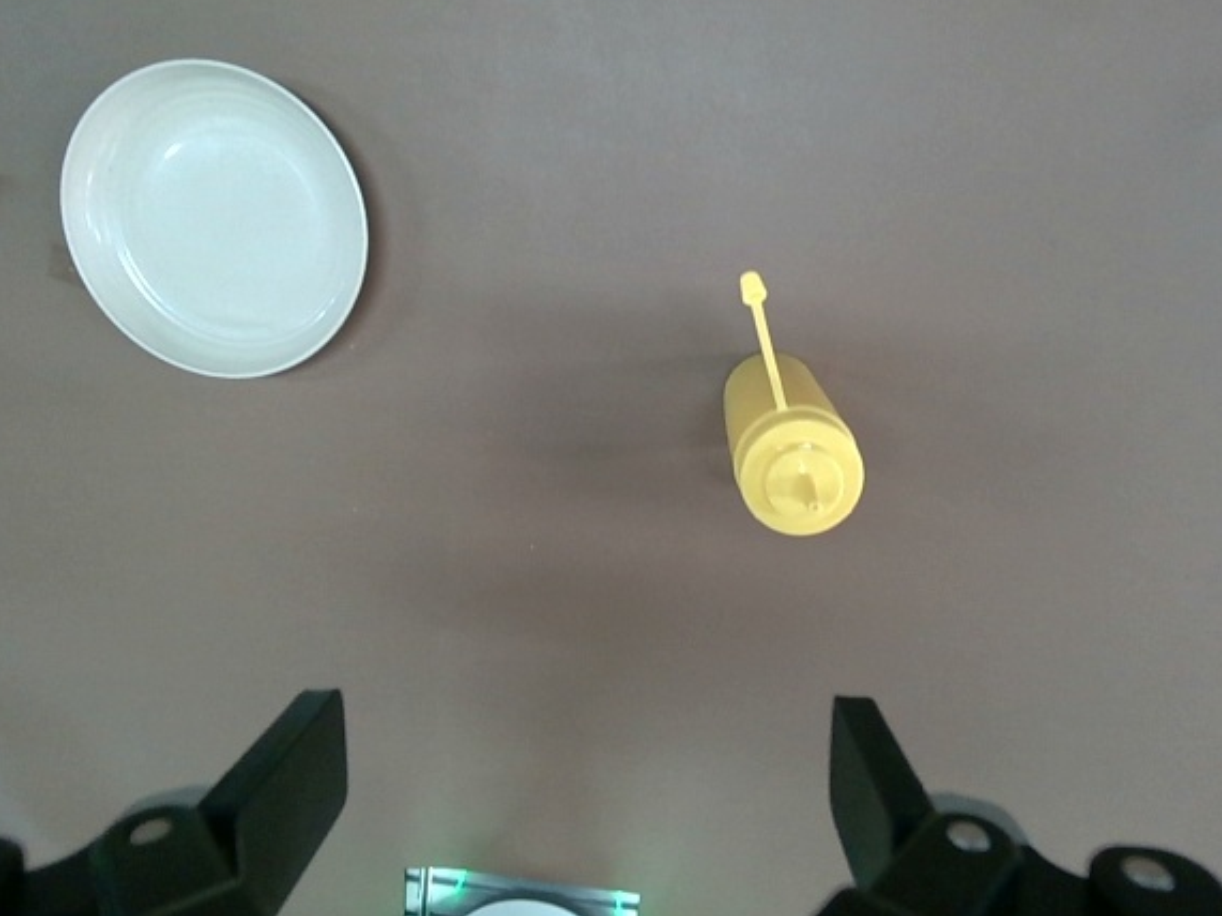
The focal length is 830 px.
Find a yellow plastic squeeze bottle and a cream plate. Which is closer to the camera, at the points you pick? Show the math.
Yellow plastic squeeze bottle: at (799, 463), depth ≈ 40.2 cm
Cream plate: at (208, 195), depth ≈ 54.1 cm
Compare the depths: 40.2 < 54.1
Answer: yellow plastic squeeze bottle
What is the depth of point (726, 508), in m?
0.59
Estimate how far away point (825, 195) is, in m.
0.53
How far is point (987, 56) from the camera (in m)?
0.51
